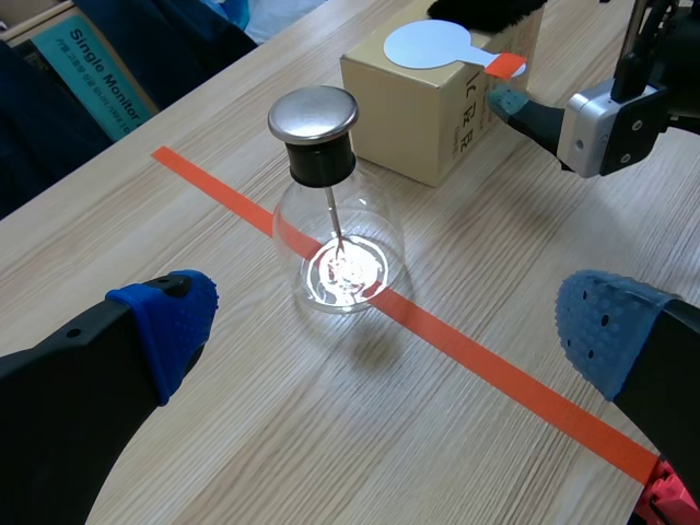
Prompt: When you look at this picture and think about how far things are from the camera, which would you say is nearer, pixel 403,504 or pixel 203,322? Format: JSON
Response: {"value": "pixel 203,322"}

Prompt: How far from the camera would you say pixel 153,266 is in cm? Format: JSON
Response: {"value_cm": 38.8}

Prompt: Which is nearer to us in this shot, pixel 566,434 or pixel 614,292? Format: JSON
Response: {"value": "pixel 614,292"}

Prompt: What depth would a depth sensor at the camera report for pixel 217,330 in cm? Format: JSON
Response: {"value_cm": 34.0}

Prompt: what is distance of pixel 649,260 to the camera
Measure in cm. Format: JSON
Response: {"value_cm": 31.8}

